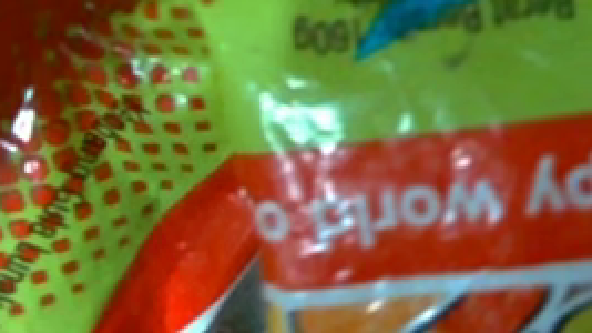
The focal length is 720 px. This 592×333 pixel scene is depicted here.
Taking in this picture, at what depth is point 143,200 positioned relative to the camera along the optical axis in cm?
7.3

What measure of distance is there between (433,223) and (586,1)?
0.063ft

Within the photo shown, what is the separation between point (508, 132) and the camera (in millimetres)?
48

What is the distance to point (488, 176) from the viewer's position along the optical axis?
0.160ft

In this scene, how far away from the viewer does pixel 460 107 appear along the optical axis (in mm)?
49

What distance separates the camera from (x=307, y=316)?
54 mm

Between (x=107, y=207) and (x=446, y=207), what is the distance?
0.036 metres

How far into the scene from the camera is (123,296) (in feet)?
0.248

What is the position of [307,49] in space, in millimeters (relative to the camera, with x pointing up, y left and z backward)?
(9, -1, -53)

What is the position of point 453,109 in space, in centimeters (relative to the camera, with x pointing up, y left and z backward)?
(0.4, -1.1, -4.9)

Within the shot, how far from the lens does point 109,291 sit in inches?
2.96

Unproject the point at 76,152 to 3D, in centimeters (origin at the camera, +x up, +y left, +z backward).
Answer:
(0.2, 2.0, -7.1)

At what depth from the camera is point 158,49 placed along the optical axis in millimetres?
68

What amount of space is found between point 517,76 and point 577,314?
17 millimetres

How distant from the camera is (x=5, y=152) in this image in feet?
0.237
